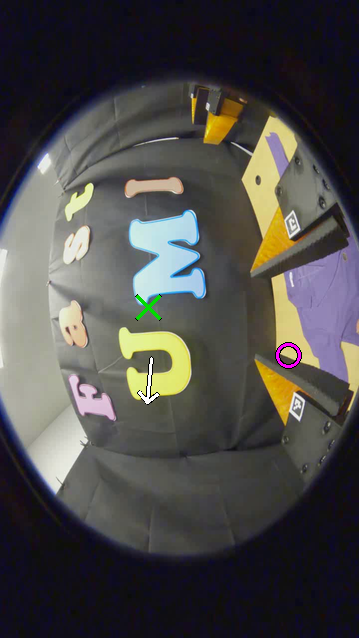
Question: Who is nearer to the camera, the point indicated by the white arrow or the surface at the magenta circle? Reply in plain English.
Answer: Of the point indicated by the white arrow and the surface at the magenta circle, the one in front from the camera's view is the surface at the magenta circle.

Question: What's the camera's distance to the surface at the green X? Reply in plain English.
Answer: The surface at the green X appears at a camera distance of 67.7 centimetres.

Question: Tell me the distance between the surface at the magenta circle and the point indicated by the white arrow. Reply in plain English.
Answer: Between the surface at the magenta circle and the point indicated by the white arrow, the distance is 81.3 centimetres.

